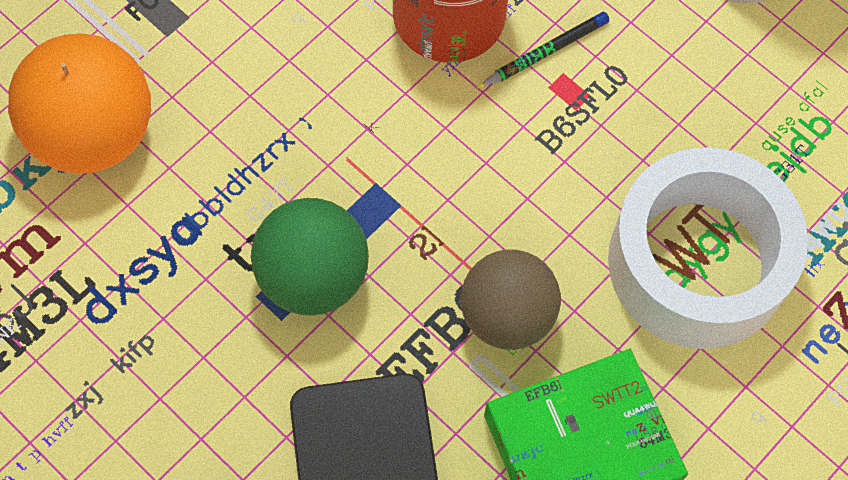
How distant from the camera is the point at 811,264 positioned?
0.883 m

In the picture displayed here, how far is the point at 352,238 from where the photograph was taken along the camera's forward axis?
0.823m

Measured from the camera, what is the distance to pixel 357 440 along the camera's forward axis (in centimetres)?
83.0

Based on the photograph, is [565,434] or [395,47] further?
[395,47]

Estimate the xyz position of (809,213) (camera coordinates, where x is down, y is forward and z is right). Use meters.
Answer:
(-0.016, 0.895, 0.232)

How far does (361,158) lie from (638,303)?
0.624 feet

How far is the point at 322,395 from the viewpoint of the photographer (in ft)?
2.754

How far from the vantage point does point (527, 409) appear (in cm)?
81.6

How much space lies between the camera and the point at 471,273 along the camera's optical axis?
83.3 cm

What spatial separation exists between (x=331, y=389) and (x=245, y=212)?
0.407 feet

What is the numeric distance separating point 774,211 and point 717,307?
6.8cm

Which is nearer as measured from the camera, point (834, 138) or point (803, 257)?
point (803, 257)

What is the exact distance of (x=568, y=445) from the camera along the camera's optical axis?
0.809m

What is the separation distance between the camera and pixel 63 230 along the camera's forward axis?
88.2cm

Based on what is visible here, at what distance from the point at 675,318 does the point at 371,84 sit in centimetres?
24.1

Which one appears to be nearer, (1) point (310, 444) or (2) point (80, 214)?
(1) point (310, 444)

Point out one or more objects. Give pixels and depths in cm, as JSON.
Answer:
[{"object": "pen", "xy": [547, 49], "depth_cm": 92.3}]

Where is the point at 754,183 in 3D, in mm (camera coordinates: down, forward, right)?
(-32, 848, 189)
